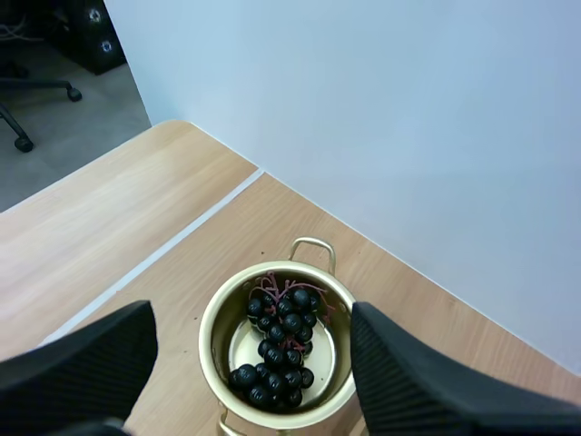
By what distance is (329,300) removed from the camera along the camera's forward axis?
392 mm

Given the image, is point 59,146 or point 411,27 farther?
point 59,146

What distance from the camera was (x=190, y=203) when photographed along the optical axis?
53.3 centimetres

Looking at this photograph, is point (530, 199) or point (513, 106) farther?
point (530, 199)

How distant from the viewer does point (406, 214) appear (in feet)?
1.40

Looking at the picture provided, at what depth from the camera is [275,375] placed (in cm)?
34.0

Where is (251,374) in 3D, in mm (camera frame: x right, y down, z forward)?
(-38, 143, 328)

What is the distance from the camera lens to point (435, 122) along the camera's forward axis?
32.4cm

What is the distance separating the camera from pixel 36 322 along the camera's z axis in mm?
414

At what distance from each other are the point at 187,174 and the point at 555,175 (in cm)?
47.9

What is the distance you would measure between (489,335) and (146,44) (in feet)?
2.17

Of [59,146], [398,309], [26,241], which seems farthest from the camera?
[59,146]

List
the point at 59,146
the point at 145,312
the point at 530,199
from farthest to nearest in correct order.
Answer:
the point at 59,146 → the point at 530,199 → the point at 145,312

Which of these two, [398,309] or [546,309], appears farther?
[398,309]

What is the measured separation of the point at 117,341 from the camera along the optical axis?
0.305ft

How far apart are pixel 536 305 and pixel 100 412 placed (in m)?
0.43

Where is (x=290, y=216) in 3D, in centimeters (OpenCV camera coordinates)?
(-0.4, -0.7, 52.5)

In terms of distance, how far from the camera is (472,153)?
0.32 m

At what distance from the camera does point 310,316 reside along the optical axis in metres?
0.39

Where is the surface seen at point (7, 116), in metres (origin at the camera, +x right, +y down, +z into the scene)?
(-1.255, -0.462, 1.533)

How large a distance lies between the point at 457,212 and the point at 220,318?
0.28 metres

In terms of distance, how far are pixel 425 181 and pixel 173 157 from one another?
0.41 meters
